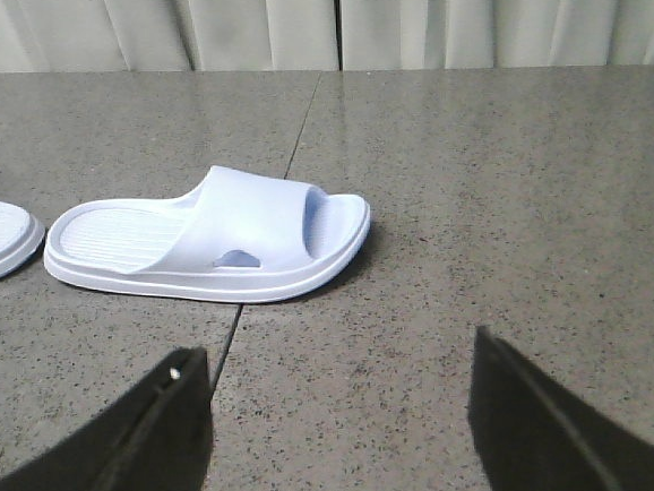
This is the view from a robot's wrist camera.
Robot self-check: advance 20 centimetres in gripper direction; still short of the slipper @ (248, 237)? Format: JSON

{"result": true}

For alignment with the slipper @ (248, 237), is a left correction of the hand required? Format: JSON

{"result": true}

